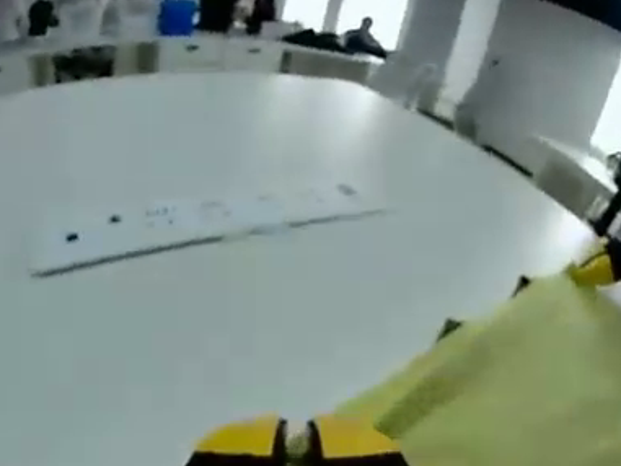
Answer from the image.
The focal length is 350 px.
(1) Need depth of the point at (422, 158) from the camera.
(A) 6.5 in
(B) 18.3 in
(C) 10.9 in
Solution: (B) 18.3 in
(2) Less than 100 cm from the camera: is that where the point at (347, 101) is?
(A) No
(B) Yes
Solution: (B) Yes
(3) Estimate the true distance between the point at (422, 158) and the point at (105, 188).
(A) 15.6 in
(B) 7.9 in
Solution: (A) 15.6 in
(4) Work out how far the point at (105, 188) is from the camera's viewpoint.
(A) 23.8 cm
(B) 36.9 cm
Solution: (A) 23.8 cm
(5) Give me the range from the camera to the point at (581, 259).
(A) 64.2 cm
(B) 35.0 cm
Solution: (B) 35.0 cm
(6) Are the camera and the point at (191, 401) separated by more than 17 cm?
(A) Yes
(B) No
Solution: (B) No
